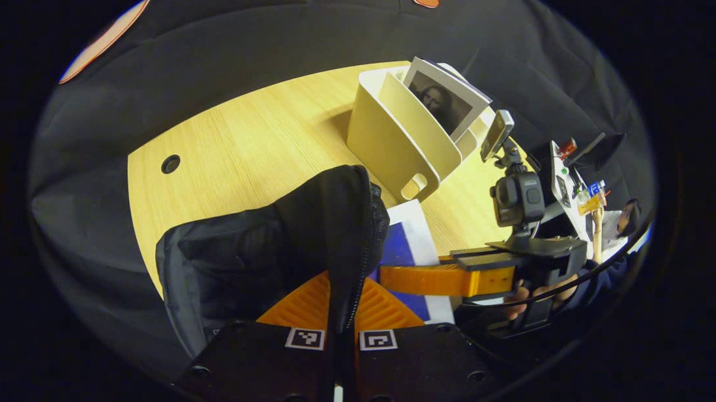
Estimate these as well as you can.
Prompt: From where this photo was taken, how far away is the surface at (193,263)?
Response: Somewhere near 232 mm.

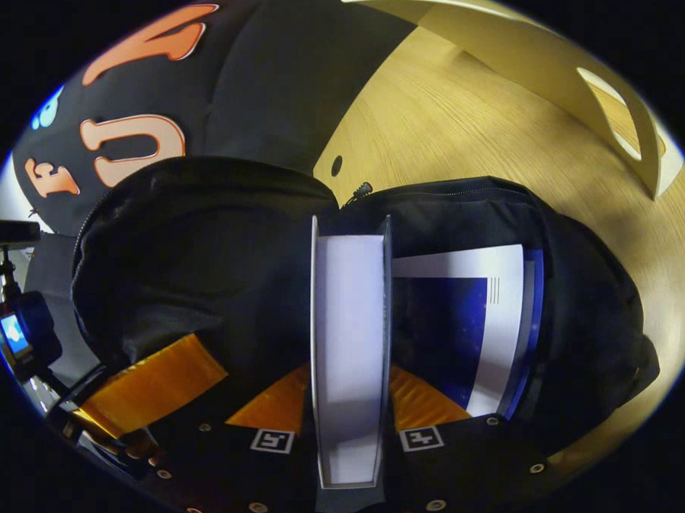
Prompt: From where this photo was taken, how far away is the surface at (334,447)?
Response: Somewhere near 92 mm.

